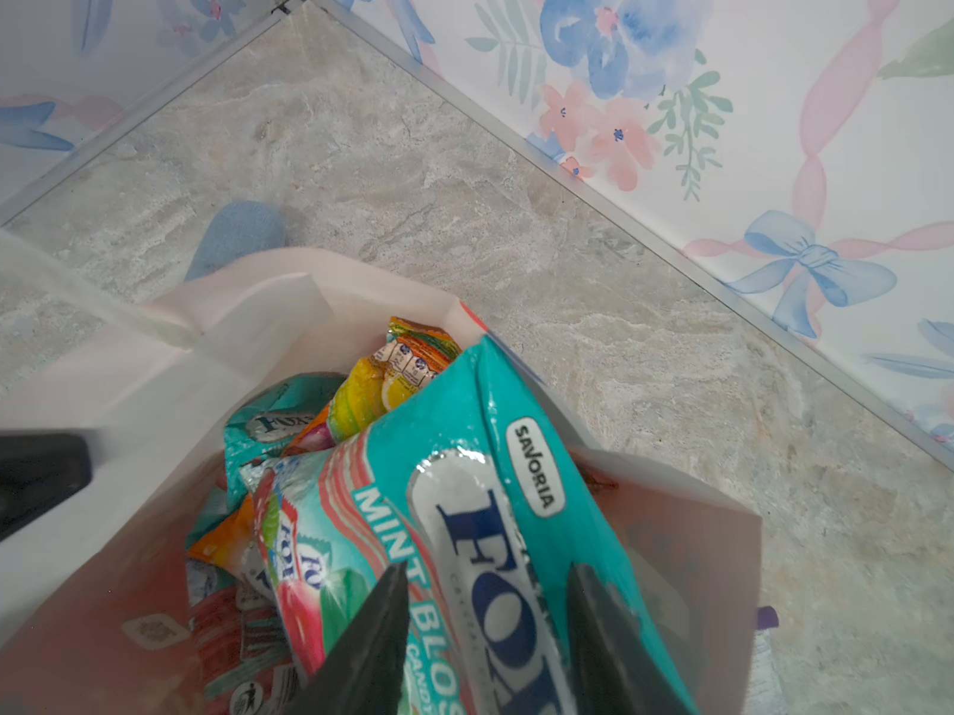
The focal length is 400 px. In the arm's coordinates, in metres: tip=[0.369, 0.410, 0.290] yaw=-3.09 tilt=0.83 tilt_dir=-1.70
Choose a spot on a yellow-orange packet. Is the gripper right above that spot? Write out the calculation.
Yellow-orange packet: at (392, 377)
Spot straight below the gripper: (480, 583)
Gap right in the picture ≈ -0.026 m
Gap up in the picture ≈ 0.059 m
Picture right, in the arm's axes = (cos(yaw), sin(yaw)) = (cos(-3.09), sin(-3.09)) = (-0.999, -0.052)
Picture up, in the arm's axes = (-sin(yaw), cos(yaw)) = (0.052, -0.999)
Move = gap right × picture right + gap up × picture up = -0.026 × (-0.999, -0.052) + 0.059 × (0.052, -0.999) = (0.029, -0.058) m
Target = tip + move = (0.369, 0.410) + (0.029, -0.058) = (0.398, 0.352) m
Length of the move = √(0.029² + (-0.058)²) = 0.065 m
Lined up (within 0.02 m)? 0.065 ≥ 0.02, so no
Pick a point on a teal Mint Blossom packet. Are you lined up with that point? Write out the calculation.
Teal Mint Blossom packet: at (504, 495)
Spot straight below the gripper: (480, 583)
Gap right in the picture ≈ 0.005 m
Gap up in the picture ≈ 0.020 m
Picture right, in the arm's axes = (cos(yaw), sin(yaw)) = (cos(-3.09), sin(-3.09)) = (-0.999, -0.052)
Picture up, in the arm's axes = (-sin(yaw), cos(yaw)) = (0.052, -0.999)
Move = gap right × picture right + gap up × picture up = 0.005 × (-0.999, -0.052) + 0.020 × (0.052, -0.999) = (-0.004, -0.020) m
Target = tip + move = (0.369, 0.410) + (-0.004, -0.020) = (0.365, 0.390) m
Length of the move = √((-0.004)² + (-0.020)²) = 0.02040 m
Lined up (within 0.02 m)? 0.02040 ≥ 0.02, so no
